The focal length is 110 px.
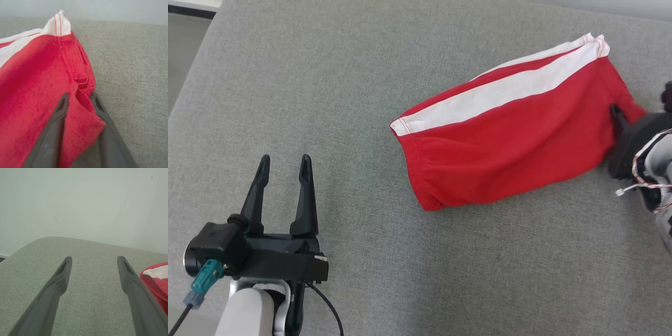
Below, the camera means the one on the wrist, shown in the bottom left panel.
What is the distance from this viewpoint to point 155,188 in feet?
1.344

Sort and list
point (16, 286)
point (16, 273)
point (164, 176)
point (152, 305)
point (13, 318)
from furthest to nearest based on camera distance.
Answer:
point (164, 176) > point (16, 273) > point (16, 286) > point (13, 318) > point (152, 305)

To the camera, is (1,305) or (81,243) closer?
(1,305)

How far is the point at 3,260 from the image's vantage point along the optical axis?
1.075 ft

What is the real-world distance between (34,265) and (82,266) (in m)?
0.120

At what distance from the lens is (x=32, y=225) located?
2.003ft

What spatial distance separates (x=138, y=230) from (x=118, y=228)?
89mm

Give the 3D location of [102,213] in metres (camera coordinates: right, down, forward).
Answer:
(0.084, -0.174, 0.502)

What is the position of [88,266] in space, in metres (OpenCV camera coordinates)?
(0.011, 0.037, 0.282)

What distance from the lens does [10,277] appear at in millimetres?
258

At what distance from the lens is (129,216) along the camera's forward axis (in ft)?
1.581

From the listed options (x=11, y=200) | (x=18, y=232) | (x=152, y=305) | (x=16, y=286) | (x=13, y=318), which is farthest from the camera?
(x=18, y=232)

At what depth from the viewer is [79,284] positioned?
0.234 metres

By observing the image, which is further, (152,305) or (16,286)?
(16,286)

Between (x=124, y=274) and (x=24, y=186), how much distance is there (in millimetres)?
627

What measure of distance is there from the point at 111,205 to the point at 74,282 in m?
0.381

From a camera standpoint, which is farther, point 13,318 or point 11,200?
point 11,200

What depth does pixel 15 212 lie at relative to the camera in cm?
60.0

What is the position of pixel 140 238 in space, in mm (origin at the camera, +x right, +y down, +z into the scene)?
(266, -65, 515)

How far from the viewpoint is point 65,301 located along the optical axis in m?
0.203

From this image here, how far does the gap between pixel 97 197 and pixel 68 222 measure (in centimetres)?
17.8

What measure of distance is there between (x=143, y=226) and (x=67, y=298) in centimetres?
45.3

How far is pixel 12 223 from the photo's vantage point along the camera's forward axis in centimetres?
63.6
